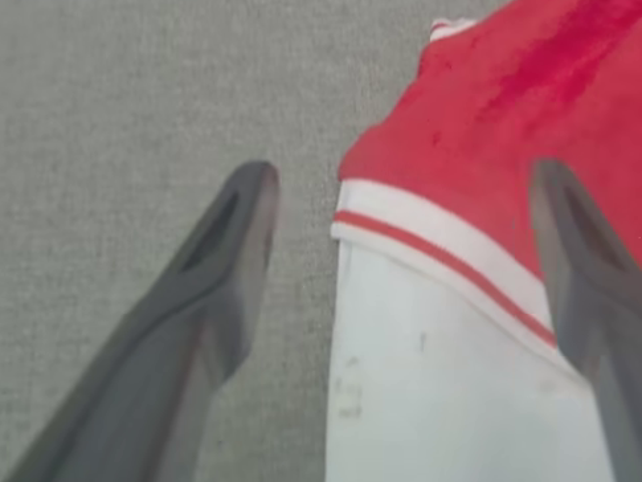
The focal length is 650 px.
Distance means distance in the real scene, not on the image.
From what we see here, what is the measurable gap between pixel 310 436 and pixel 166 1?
16.9cm

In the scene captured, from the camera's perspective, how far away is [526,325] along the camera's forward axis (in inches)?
6.54

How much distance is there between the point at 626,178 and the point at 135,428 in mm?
149

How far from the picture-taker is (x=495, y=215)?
0.173 metres

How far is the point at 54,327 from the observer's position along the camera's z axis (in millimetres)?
205

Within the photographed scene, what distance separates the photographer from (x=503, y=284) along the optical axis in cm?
16.9

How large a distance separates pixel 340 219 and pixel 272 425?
58 mm

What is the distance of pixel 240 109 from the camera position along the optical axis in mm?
228

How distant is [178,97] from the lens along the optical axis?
232 mm

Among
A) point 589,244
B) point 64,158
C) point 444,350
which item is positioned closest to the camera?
point 589,244

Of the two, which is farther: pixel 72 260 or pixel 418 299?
pixel 72 260

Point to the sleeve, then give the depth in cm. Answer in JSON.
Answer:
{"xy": [444, 446], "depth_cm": 15.9}

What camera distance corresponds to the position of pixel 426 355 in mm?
166

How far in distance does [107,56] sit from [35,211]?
0.063 m

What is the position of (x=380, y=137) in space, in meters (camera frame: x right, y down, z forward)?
(0.018, -0.031, 0.194)

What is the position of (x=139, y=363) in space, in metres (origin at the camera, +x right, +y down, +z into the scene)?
(-0.019, 0.013, 0.077)

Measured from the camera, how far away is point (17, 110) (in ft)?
0.775

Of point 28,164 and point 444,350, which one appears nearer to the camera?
point 444,350
